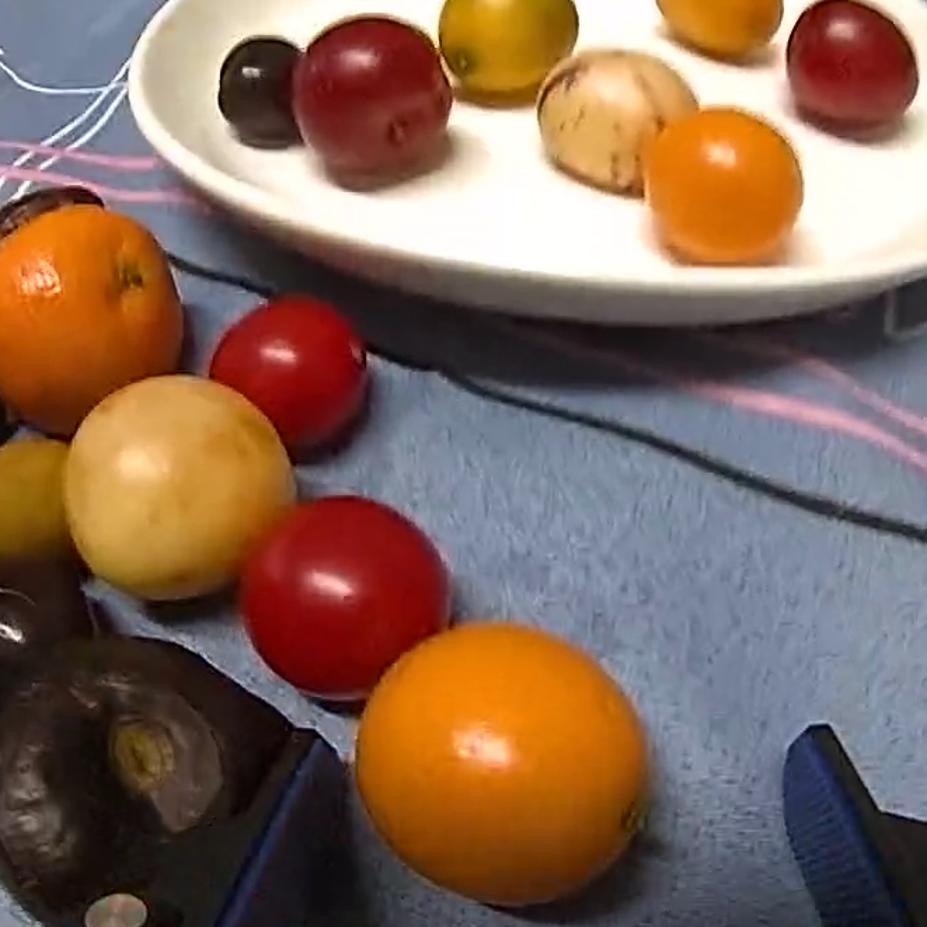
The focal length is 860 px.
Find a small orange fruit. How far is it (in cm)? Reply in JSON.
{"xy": [497, 750], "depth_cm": 9.9}
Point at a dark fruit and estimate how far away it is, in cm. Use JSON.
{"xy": [372, 93], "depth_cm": 17.7}
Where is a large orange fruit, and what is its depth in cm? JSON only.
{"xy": [76, 307], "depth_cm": 13.4}
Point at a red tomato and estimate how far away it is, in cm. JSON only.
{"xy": [341, 586], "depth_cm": 11.8}
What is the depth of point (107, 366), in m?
0.14
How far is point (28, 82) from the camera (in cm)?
24.8
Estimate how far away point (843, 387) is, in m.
0.17
